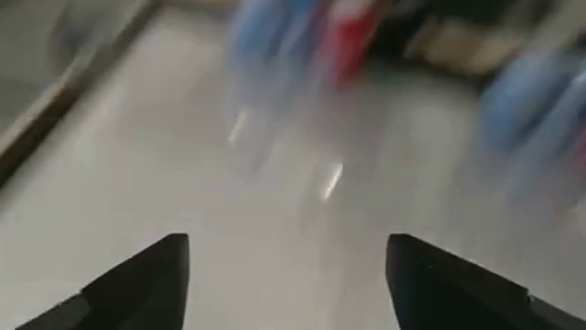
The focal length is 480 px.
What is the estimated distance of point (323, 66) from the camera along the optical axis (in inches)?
26.81

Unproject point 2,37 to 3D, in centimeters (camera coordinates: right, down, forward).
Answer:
(-134.8, -59.2, 209.0)

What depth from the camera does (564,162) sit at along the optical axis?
0.654 m

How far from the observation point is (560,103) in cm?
62.0

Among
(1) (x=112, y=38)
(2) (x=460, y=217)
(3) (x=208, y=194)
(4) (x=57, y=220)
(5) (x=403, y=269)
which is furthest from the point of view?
(1) (x=112, y=38)

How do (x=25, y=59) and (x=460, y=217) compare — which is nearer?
(x=460, y=217)

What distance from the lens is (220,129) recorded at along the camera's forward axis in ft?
1.879

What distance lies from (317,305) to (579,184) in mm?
404

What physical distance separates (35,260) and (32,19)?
2.245m

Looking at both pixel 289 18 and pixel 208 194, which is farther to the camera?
pixel 289 18

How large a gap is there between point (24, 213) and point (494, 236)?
0.488 m

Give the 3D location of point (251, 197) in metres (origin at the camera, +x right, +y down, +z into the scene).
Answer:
(-0.046, 0.035, 0.506)

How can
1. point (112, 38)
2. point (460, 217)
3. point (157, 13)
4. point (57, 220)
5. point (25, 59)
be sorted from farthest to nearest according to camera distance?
point (25, 59), point (157, 13), point (112, 38), point (460, 217), point (57, 220)

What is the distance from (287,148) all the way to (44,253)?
0.289 meters

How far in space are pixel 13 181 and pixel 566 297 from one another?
0.570 metres

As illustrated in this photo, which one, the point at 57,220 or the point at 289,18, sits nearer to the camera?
the point at 57,220

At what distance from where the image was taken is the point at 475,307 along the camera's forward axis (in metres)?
0.074

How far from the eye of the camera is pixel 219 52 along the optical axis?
2.259ft

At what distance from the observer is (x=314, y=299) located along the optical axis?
1.426 feet

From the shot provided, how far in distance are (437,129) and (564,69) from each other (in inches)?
6.25

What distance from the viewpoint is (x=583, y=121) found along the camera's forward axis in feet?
2.057

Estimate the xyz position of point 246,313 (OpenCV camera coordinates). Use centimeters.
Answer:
(-4.1, 13.0, 41.1)

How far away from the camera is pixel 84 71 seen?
576 millimetres
